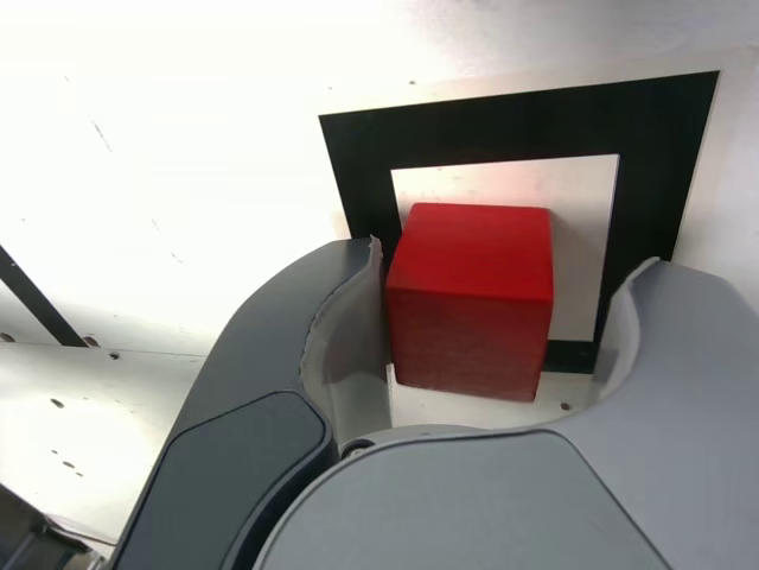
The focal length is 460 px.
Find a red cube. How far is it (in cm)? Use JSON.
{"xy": [470, 279], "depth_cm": 11.2}
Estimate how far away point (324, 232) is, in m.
0.16
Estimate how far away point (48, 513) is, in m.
0.53
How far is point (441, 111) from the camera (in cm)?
12.3
